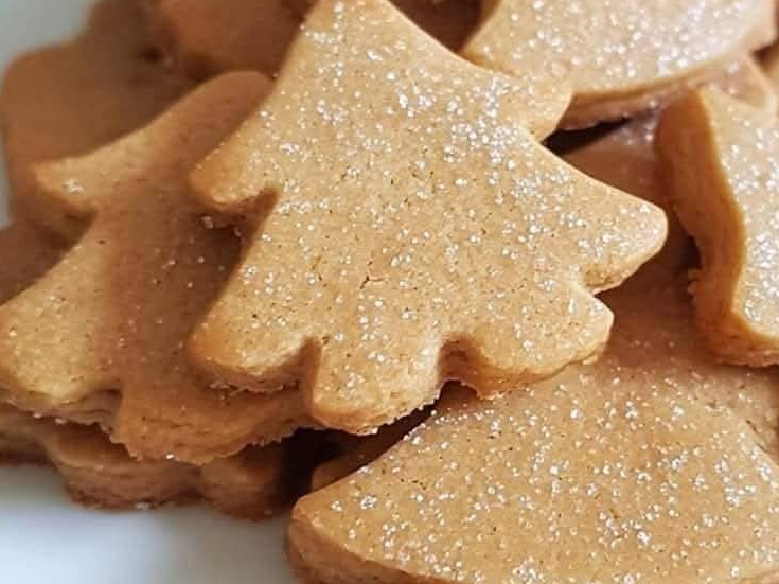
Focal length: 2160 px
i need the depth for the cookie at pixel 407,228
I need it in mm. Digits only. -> 262
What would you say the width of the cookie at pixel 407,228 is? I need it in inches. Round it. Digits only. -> 2
